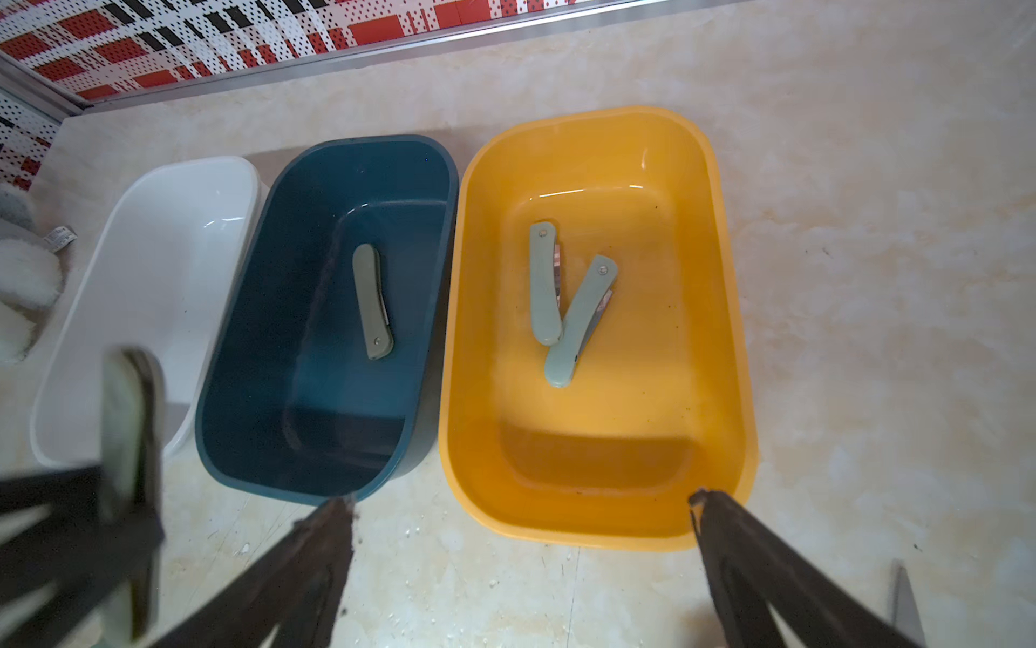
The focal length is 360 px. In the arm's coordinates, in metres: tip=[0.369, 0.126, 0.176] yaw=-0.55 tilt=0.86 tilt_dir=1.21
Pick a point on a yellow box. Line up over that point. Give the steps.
Yellow box: pixel (580, 464)
Spot straight below the gripper: (571, 495)
Gap right in the picture ≈ 0.006 m
Gap up in the picture ≈ 0.018 m
Picture right, in the arm's axes = (cos(yaw), sin(yaw)) = (cos(-0.55), sin(-0.55)) = (0.853, -0.523)
Picture up, in the arm's axes = (-sin(yaw), cos(yaw)) = (0.523, 0.853)
Move = gap right × picture right + gap up × picture up = 0.006 × (0.853, -0.523) + 0.018 × (0.523, 0.853) = (0.015, 0.012) m
New position = tip + move = (0.369, 0.126) + (0.015, 0.012) = (0.384, 0.138) m
Length of the move = √(0.015² + 0.012²) = 0.019 m
Lined up to begin with (within 0.02 m)? 0.019 < 0.02, so yes
